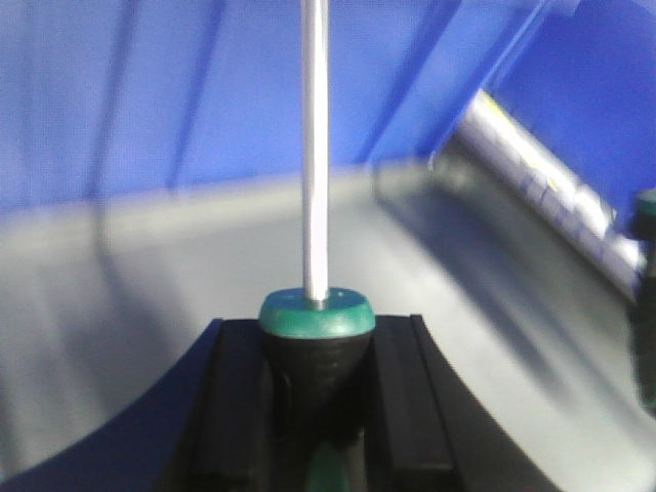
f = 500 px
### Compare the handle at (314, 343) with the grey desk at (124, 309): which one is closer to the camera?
the handle

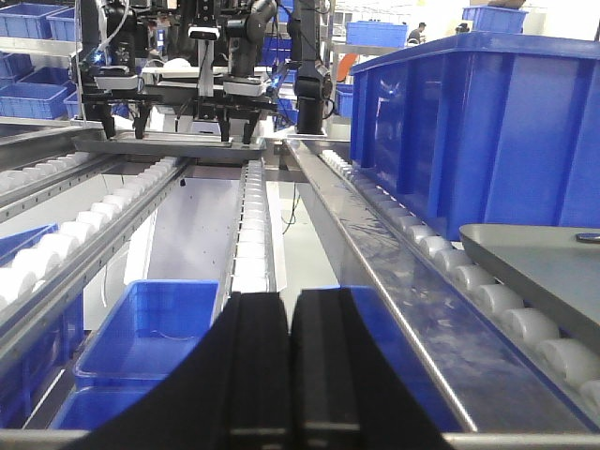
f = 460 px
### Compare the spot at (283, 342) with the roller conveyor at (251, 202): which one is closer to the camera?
the spot at (283, 342)

